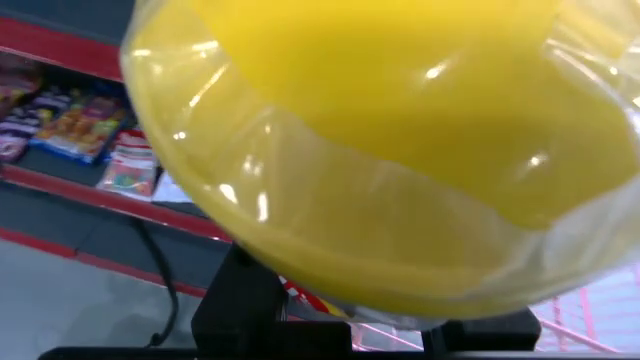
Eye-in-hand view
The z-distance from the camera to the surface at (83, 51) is 16 inches.
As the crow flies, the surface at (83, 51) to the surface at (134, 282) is 35 inches.
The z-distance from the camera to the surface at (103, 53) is 15 inches.
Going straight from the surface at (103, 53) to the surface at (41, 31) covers 3 inches.
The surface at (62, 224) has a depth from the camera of 43 inches.
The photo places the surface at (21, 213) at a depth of 43 inches.
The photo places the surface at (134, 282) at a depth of 42 inches.
